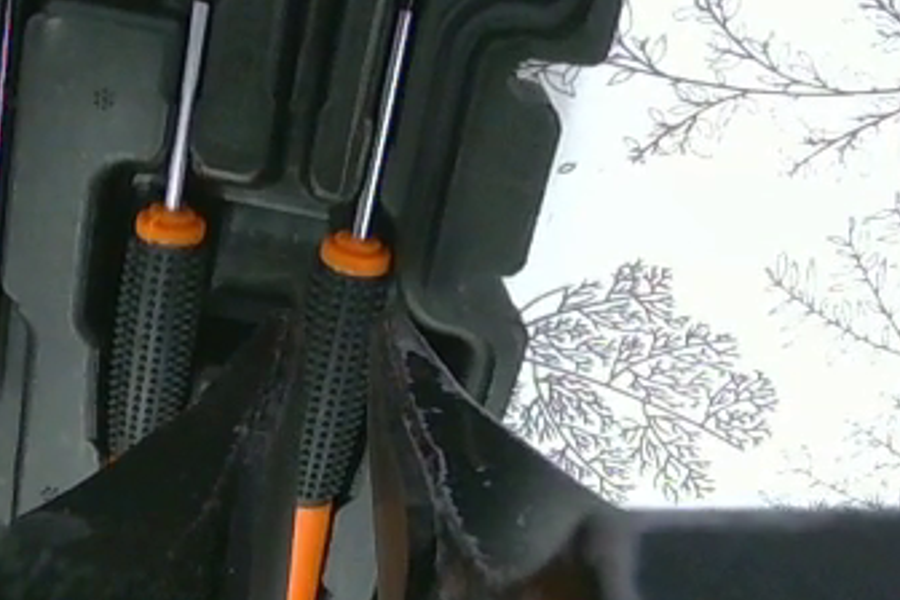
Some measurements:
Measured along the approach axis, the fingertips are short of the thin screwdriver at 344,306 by 16 millimetres.
